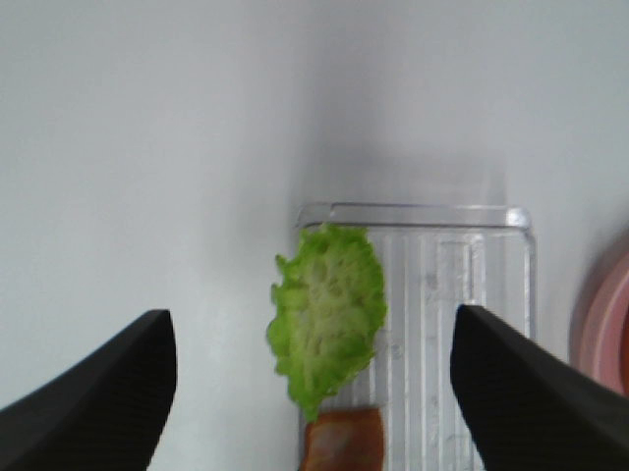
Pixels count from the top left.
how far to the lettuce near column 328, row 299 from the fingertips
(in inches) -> Something like 6.4 inches.
